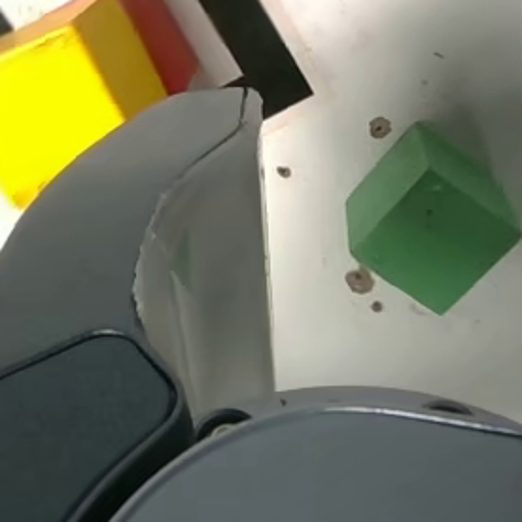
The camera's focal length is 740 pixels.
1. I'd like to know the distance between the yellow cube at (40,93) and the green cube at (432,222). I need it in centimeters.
Approximately 12.5 cm.
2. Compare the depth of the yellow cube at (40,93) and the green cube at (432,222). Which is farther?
The green cube.
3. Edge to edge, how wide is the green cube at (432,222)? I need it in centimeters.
Approximately 5.2 cm.
